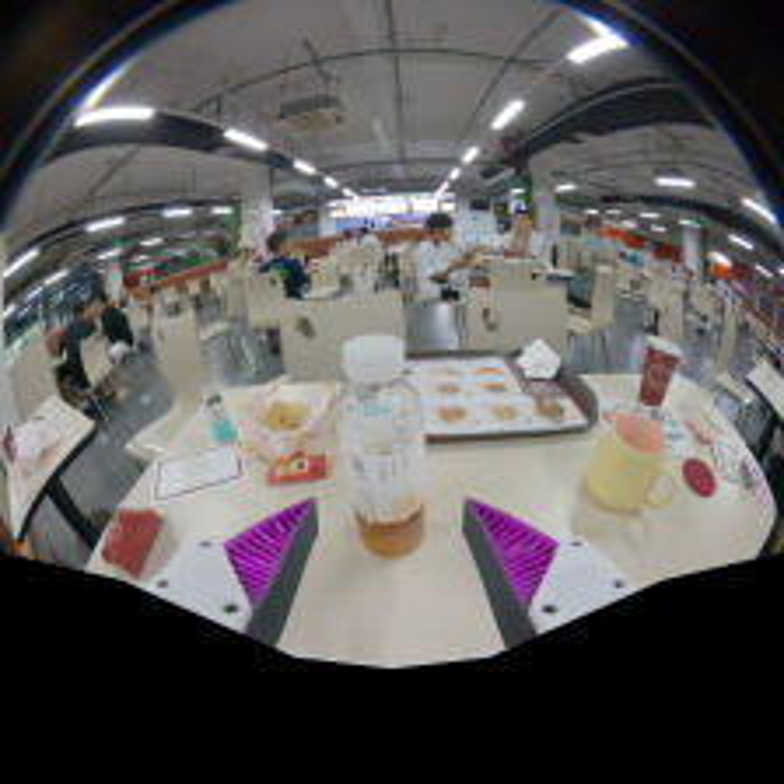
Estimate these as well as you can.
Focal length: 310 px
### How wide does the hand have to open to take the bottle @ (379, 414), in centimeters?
About 5.8 centimeters across.

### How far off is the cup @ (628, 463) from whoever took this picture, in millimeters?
Looks like 244 millimeters.

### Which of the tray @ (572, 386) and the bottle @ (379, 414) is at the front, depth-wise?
The closer one is the bottle.

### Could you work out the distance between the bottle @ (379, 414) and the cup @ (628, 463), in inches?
About 10.6 inches, straight-line.

